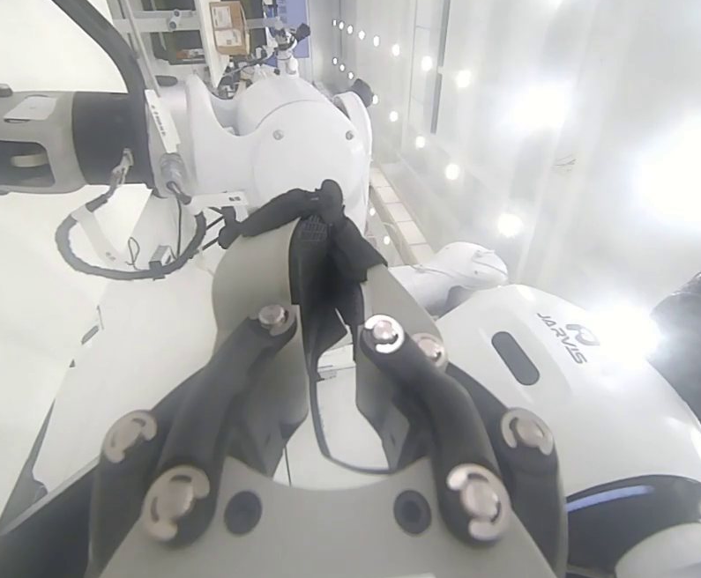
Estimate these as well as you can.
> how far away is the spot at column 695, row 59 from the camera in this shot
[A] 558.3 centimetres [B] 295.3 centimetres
[B] 295.3 centimetres
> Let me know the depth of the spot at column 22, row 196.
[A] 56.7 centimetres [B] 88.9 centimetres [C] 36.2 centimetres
[C] 36.2 centimetres
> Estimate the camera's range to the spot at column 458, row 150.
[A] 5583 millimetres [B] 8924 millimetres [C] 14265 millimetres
[A] 5583 millimetres
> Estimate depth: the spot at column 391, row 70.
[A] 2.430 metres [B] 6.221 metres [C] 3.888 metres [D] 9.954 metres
[B] 6.221 metres
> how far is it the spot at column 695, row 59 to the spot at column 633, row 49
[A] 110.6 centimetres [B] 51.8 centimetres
[B] 51.8 centimetres
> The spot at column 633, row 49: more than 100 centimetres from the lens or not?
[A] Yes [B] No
[A] Yes
